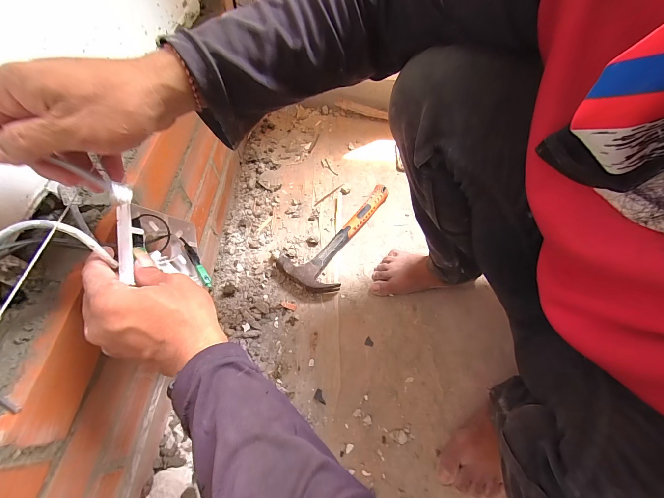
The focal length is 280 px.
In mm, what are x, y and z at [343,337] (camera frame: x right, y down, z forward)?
(21, 163, 526)

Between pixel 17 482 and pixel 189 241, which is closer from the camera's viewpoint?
pixel 17 482

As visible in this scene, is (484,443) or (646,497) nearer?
(646,497)

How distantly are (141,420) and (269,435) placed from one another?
1.047 feet

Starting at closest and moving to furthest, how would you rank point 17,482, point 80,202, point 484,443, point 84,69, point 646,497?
point 646,497 < point 84,69 < point 17,482 < point 80,202 < point 484,443

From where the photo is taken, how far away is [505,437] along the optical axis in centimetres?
25.0

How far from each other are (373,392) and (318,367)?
10.0 cm

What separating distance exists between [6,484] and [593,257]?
45.1 cm

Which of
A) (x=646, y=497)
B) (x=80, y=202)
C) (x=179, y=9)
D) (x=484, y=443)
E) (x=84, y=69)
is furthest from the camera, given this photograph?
(x=179, y=9)

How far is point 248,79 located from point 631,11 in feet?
0.801

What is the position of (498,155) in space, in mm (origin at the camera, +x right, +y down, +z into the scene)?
(152, -85, 260)

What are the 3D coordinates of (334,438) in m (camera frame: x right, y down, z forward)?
(0.003, 0.297, 0.445)

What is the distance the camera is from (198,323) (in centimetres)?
22.9

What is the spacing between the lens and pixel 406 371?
50.3 cm

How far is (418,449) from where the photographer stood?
1.462 feet

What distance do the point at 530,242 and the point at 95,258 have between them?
424mm

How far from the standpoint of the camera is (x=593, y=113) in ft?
0.462

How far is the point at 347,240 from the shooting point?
2.005 ft

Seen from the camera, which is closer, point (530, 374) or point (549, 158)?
point (549, 158)

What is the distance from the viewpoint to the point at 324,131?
0.803m

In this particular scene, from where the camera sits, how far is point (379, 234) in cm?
64.0

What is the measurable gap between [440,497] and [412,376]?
6.41 inches

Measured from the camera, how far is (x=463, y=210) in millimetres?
346
